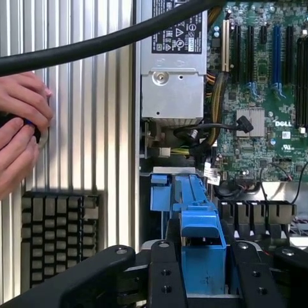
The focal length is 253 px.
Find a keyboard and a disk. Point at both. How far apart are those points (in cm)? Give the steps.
Keyboard: pixel (60, 224), depth ≈ 39.4 cm
Disk: pixel (197, 224), depth ≈ 11.9 cm
Gap in the image plane ≈ 20.9 cm
Depth gap = 39.4 - 11.9 = 27.5 cm
Distance = √(gap in the image plane² + depth gap²) = √(20.9² + 27.5²) = 34.5 cm
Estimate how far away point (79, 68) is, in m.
0.42
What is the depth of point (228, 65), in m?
0.39
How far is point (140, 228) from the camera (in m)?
0.26
